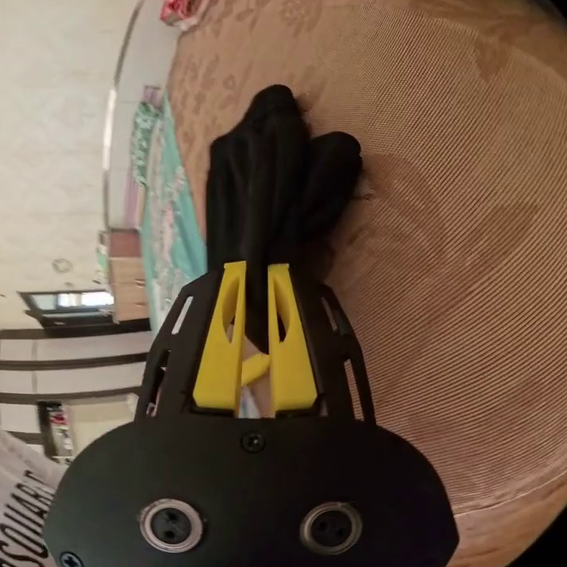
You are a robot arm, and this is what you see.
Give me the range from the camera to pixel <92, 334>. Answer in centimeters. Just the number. 258.0
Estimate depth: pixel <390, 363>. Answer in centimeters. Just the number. 14.7
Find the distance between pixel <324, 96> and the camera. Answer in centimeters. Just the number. 16.5
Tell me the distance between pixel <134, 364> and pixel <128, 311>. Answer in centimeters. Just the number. 125.2
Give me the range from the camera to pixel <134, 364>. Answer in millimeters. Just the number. 2823
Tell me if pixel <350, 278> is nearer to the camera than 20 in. yes
